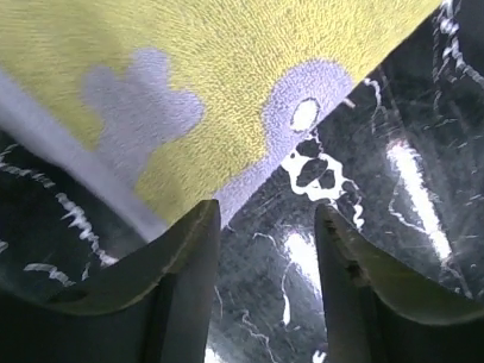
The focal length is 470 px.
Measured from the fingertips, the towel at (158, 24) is 0.068 m away.
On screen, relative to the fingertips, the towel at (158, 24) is higher.
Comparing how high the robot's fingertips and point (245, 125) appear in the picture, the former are lower.
